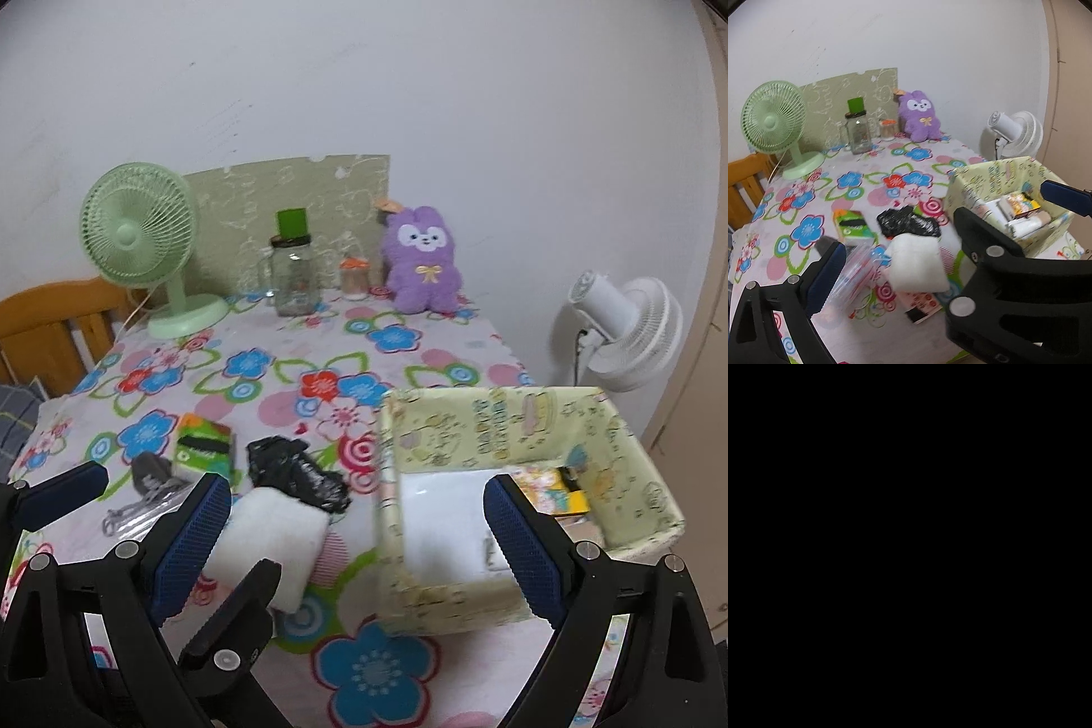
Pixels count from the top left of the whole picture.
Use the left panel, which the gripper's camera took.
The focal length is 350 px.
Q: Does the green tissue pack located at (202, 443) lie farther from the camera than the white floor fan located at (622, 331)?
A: No
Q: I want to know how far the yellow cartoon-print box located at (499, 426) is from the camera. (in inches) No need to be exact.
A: 10 in, roughly.
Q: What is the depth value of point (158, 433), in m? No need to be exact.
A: 0.35 m or so.
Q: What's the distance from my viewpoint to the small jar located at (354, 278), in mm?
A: That's 635 mm.
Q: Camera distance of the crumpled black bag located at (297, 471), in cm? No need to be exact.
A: Looks like 28 cm.
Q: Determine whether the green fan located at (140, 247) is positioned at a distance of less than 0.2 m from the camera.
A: No
